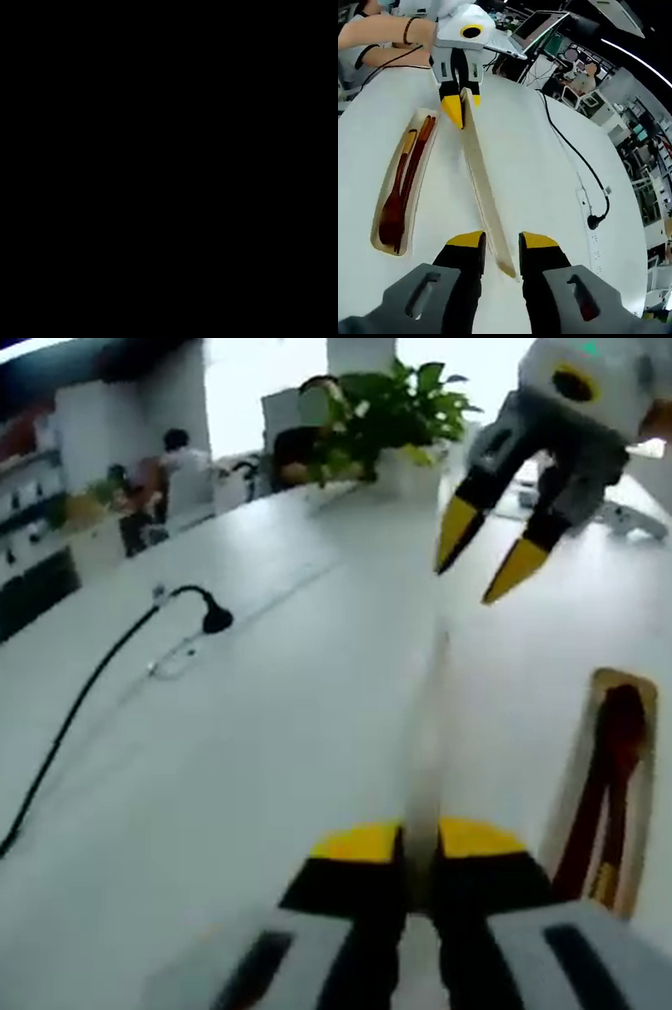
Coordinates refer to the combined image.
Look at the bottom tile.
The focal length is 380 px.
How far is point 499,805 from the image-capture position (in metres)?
0.176

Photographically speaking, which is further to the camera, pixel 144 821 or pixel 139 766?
pixel 139 766

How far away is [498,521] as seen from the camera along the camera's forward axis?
0.588m

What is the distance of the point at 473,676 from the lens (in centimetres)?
26.5

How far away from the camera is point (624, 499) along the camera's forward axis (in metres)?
0.730

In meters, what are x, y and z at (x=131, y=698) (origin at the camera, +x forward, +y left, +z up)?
(0.320, 0.198, -0.025)

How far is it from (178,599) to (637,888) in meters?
0.565

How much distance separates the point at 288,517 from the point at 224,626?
51.0 cm

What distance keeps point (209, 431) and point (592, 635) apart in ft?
13.881

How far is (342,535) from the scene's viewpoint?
1.995ft

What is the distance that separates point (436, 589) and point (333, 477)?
654mm

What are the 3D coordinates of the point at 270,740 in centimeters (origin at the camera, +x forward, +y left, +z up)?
(25.0, 4.5, -4.5)

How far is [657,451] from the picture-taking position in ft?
4.150

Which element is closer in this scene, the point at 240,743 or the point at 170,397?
the point at 240,743

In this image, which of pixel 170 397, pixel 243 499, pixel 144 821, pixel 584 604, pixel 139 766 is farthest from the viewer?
pixel 170 397

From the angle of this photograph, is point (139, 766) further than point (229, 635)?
No

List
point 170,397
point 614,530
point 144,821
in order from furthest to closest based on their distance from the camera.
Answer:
1. point 170,397
2. point 614,530
3. point 144,821

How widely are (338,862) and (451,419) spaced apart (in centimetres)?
95.5

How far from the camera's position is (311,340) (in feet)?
6.971

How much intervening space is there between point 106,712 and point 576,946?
37.3cm

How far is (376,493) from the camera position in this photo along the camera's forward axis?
35.69 inches

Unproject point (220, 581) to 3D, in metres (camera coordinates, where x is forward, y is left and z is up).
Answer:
(0.518, 0.172, 0.129)

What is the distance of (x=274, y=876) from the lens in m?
0.170
